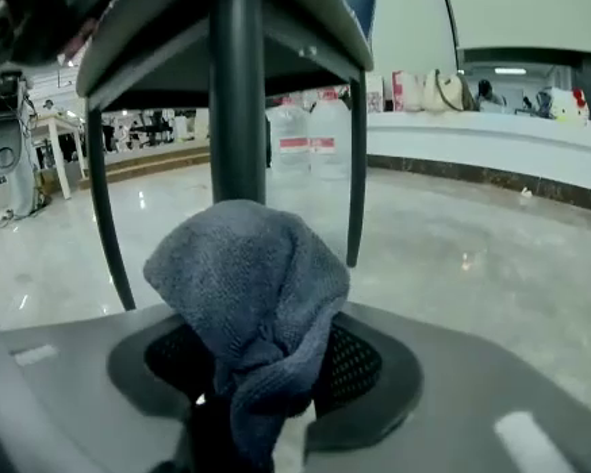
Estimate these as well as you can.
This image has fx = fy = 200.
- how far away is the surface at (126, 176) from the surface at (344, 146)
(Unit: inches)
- The distance is about 82.9in.
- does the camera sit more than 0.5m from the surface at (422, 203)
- Yes
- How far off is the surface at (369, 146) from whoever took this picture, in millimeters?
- Somewhere near 1369mm.
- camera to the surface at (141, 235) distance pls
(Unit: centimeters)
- Looks like 62.5cm.
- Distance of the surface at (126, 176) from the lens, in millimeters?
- Roughly 1635mm from the viewpoint.
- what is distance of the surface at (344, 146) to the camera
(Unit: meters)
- The surface at (344, 146) sits about 1.055m away.
